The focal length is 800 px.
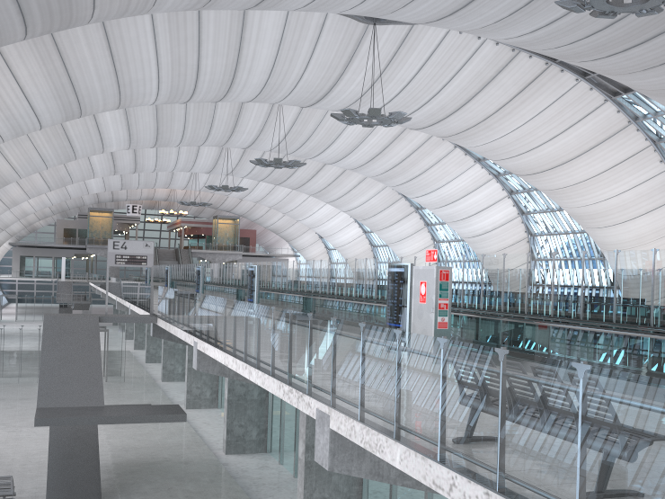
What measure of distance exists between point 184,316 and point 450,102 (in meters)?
29.4

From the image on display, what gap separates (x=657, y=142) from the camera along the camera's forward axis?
46837 millimetres

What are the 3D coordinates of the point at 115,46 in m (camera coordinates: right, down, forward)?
(-10.18, -9.53, 38.32)

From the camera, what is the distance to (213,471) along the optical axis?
26.2 metres

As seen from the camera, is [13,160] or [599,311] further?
[13,160]

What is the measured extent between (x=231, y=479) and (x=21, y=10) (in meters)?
15.5

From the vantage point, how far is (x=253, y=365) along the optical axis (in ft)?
43.5

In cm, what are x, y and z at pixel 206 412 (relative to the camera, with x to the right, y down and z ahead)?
(-600, 775, 3798)

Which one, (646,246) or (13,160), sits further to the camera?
(13,160)

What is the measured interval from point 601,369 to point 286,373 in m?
7.13

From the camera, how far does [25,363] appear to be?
45272mm

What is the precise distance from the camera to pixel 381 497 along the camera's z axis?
19043 millimetres

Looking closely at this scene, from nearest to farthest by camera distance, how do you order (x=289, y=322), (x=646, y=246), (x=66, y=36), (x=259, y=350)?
1. (x=289, y=322)
2. (x=259, y=350)
3. (x=66, y=36)
4. (x=646, y=246)

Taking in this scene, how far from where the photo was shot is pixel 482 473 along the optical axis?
5.95 m

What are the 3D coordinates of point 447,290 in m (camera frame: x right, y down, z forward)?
(2.16, 0.77, 14.78)

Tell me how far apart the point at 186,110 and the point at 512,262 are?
4404cm

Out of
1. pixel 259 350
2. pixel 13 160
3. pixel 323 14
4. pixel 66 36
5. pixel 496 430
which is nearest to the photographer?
pixel 496 430

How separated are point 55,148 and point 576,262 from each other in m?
49.4

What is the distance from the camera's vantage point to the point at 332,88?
4541 cm

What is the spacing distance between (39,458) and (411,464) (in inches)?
927

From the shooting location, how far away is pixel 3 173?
57.3 m

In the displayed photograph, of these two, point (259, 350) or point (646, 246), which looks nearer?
point (259, 350)

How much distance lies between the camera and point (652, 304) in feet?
42.9
